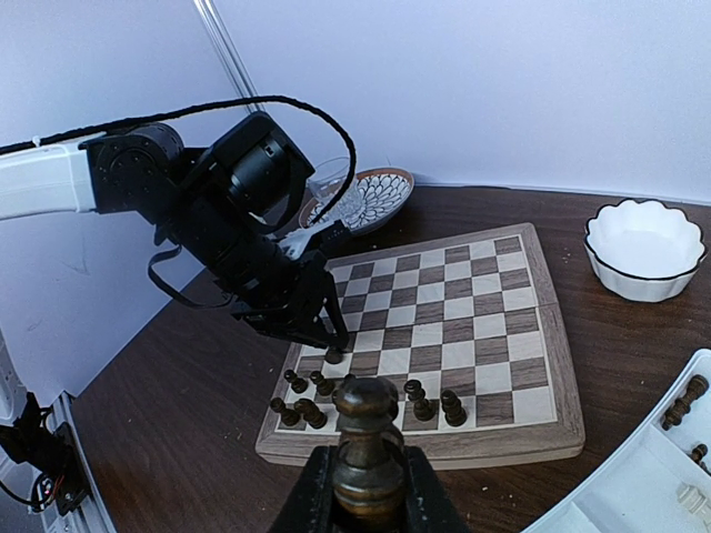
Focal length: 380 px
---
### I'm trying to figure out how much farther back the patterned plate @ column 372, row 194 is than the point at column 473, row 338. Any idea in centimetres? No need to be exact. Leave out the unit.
34

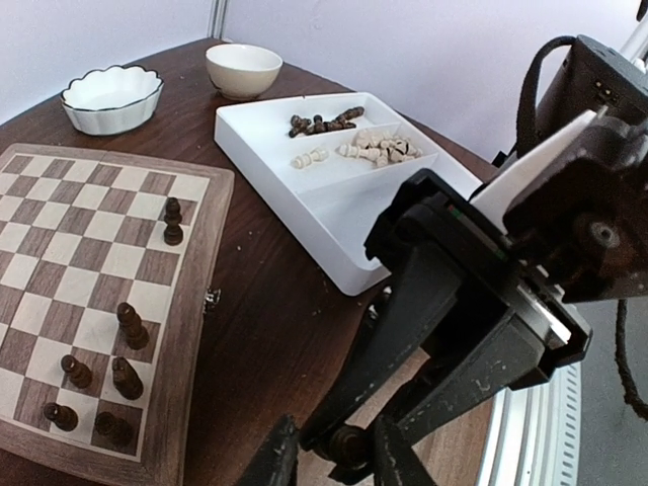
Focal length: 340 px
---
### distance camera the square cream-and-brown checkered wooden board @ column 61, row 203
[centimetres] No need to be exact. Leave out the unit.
24

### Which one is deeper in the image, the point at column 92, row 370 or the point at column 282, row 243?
point at column 282, row 243

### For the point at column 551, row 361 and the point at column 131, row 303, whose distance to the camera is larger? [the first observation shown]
point at column 131, row 303

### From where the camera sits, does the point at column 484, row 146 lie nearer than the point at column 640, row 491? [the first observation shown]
nope

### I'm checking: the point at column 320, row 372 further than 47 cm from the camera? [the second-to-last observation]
nope

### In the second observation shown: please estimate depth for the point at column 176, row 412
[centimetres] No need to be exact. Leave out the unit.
18

